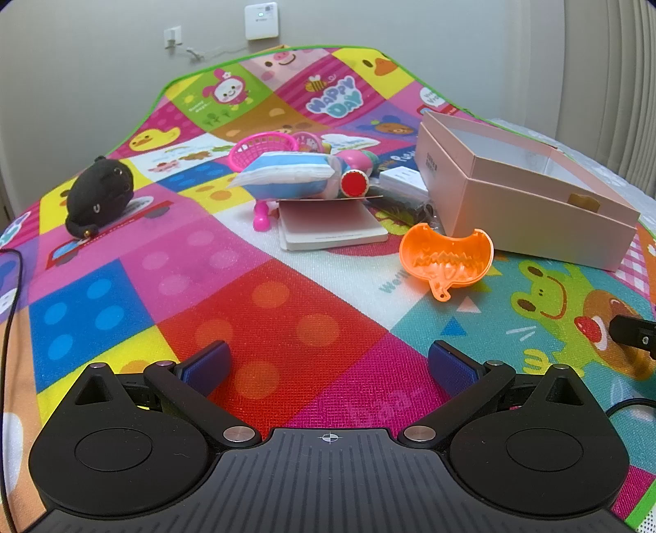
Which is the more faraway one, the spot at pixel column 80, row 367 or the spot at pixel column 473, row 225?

the spot at pixel column 473, row 225

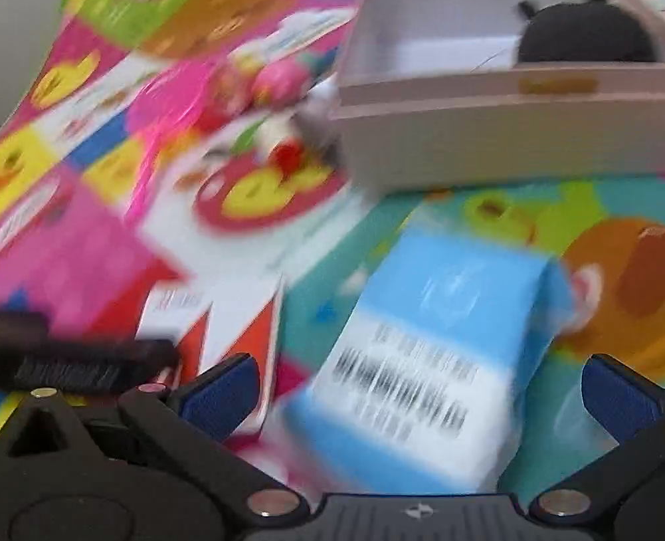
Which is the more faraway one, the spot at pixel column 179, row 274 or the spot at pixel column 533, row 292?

the spot at pixel column 179, row 274

